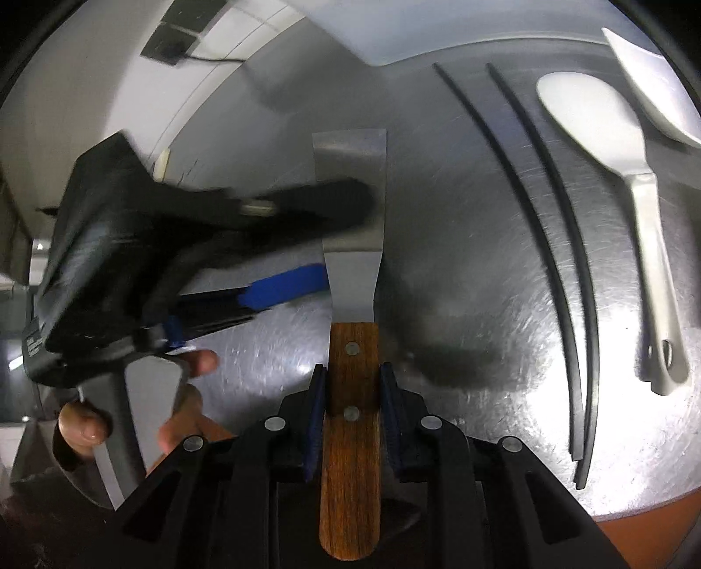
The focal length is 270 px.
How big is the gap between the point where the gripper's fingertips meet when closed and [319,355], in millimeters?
71

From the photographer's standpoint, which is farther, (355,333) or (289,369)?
(289,369)

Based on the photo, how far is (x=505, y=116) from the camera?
118 millimetres

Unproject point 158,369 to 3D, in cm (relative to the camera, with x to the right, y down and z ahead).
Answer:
(-9.0, 3.4, 10.2)

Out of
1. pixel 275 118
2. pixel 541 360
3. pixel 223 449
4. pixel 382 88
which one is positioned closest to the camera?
pixel 223 449

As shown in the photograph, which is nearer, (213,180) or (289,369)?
(289,369)

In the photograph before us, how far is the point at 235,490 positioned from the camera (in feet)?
0.173

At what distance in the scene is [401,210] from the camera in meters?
0.160

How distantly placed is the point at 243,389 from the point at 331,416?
0.175 meters

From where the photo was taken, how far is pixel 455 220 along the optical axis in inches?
5.55

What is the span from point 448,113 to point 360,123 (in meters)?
0.070

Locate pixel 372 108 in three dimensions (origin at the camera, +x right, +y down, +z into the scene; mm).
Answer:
(19, -148, 171)

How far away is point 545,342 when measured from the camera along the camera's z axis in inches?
4.54

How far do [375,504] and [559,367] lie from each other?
11.8 centimetres

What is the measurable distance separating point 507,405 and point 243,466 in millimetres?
135

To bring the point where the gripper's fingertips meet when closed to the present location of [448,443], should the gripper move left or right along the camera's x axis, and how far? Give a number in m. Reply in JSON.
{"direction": "right", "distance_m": 0.030}

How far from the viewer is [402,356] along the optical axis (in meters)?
0.162

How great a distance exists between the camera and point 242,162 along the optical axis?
264mm

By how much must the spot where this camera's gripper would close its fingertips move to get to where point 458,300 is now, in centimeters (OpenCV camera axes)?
(6.0, -3.5, 1.2)

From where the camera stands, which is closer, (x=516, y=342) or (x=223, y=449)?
(x=223, y=449)

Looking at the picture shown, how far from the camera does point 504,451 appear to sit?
64mm

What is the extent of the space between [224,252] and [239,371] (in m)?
0.209

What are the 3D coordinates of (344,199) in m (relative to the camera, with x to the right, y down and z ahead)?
(-0.001, -0.036, 0.094)

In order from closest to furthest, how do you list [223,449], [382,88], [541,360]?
[223,449], [541,360], [382,88]

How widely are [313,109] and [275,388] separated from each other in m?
0.259

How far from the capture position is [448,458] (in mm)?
64

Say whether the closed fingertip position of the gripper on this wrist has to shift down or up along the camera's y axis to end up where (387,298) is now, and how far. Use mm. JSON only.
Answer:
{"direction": "up", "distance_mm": 36}
